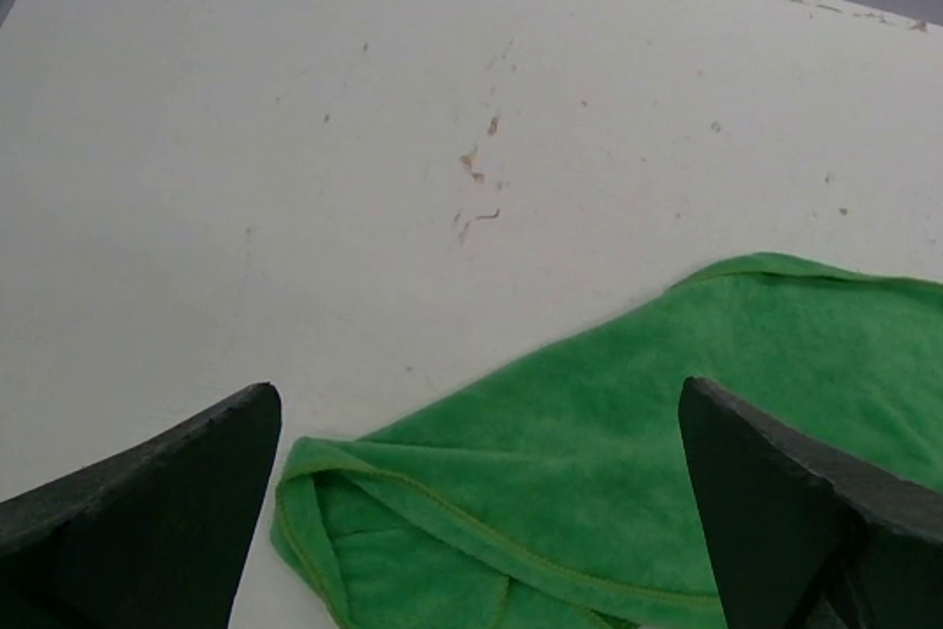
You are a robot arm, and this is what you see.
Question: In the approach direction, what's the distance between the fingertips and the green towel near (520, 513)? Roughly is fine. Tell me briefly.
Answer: Around 2 in to go.

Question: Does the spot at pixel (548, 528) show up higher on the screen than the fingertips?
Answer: No.

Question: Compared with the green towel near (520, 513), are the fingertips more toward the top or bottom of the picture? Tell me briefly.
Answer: The fingertips are nearer the top of the picture than the green towel near (520, 513).

